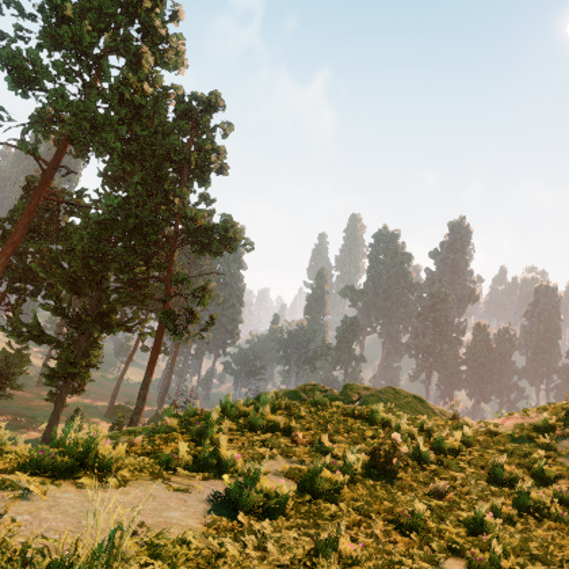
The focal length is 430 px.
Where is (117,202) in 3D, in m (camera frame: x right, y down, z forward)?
(-10.31, -5.14, 29.31)

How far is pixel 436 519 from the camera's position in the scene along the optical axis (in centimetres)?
597

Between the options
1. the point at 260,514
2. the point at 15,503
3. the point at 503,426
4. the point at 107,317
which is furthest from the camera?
the point at 107,317

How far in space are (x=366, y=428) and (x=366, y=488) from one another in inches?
154

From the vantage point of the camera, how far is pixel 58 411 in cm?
4106

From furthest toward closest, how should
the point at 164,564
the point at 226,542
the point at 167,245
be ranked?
the point at 167,245 → the point at 226,542 → the point at 164,564

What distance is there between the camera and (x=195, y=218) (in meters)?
31.0

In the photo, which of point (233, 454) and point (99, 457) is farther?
point (233, 454)

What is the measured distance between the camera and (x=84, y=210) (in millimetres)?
38196

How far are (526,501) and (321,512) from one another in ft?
15.0

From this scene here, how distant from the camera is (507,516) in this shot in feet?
21.6

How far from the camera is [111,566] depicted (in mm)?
1930

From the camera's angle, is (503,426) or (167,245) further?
(167,245)

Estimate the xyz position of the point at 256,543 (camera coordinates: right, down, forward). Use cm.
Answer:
(-20, 215, 362)

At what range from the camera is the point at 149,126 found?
114 feet

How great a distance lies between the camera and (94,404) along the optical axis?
73.0 m

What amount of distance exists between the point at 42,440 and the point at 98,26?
111 feet

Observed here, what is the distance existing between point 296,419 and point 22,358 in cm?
5731

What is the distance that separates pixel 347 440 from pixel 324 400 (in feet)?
9.58

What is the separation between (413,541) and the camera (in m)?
4.64

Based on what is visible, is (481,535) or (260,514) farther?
(481,535)

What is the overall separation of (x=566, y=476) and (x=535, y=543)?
4618 mm

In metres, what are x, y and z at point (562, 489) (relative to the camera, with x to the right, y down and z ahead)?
(5.46, 4.04, 7.77)
